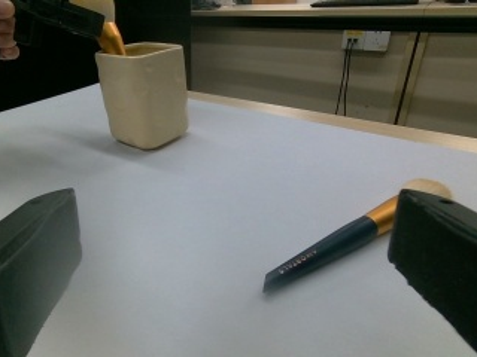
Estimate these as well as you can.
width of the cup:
9.6 centimetres
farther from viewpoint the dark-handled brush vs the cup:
the cup
